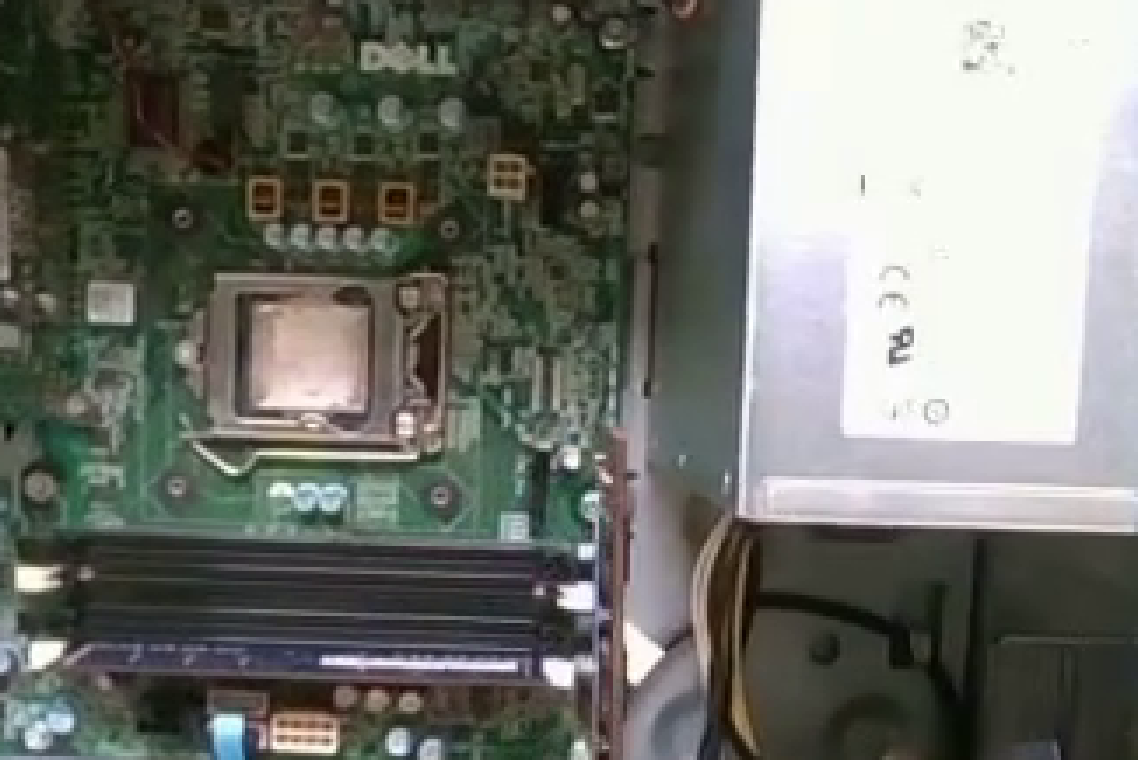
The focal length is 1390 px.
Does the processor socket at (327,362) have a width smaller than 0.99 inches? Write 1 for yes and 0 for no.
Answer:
0
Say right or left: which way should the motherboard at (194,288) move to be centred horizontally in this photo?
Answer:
Right.
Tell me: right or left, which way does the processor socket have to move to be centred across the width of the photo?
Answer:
Right.
